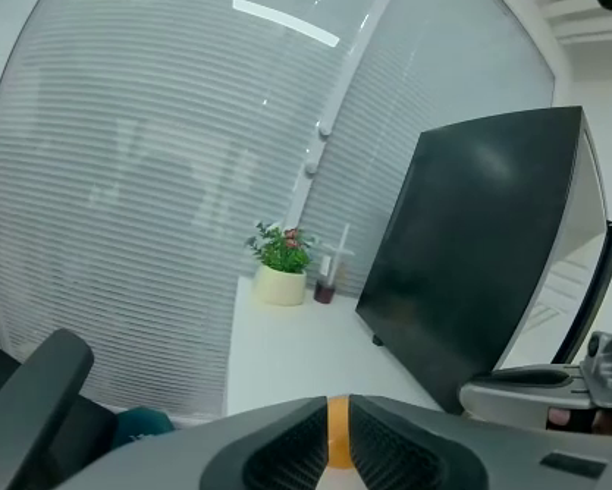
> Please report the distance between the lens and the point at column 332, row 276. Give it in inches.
22.2 inches
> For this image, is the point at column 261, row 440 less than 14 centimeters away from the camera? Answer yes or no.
yes
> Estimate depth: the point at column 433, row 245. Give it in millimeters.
334 millimeters
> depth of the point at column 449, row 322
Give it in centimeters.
26.0 centimeters
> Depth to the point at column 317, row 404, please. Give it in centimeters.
8.7 centimeters
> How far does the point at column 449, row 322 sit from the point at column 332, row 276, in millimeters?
334 millimeters
